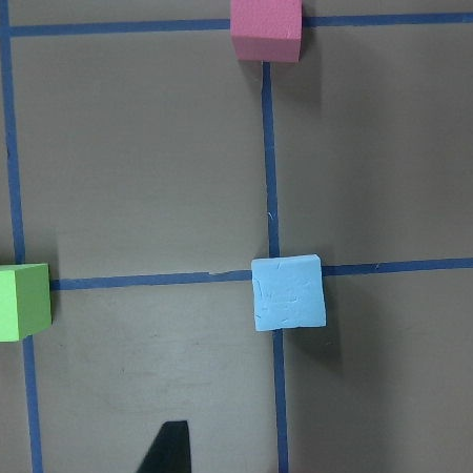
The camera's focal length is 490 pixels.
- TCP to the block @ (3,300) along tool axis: 24 cm
